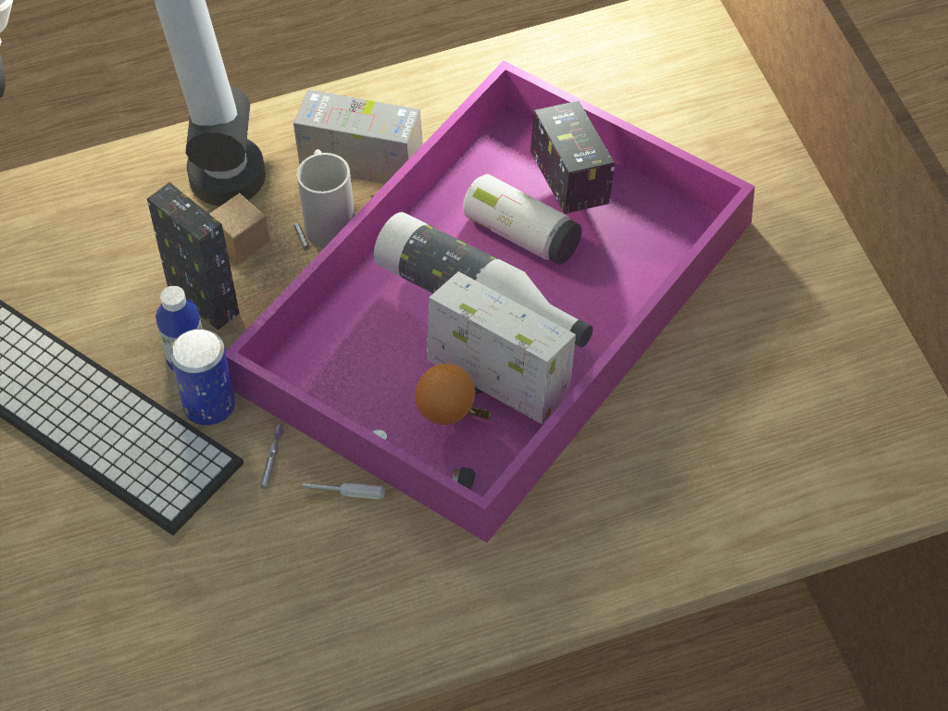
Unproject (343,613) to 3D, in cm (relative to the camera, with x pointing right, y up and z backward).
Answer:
(-15.3, -30.4, -269.2)

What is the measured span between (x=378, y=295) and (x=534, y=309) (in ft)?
0.800

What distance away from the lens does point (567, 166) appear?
2.921m

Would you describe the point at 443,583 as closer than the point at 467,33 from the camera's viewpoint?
Yes

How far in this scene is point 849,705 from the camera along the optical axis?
3.566 metres

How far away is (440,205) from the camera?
3052 millimetres

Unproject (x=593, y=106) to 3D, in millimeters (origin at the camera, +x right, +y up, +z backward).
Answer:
(160, 333, -3050)

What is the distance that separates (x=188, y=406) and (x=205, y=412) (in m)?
0.023

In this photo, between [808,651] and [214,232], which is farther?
[808,651]

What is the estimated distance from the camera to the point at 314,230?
9.821 feet

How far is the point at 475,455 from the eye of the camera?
9.232ft

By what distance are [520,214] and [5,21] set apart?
27.30 inches

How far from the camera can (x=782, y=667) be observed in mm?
3609

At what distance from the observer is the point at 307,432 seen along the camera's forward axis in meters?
2.837

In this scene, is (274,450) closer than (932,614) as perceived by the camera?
Yes

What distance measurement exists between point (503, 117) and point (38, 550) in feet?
2.905

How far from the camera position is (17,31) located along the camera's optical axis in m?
4.499
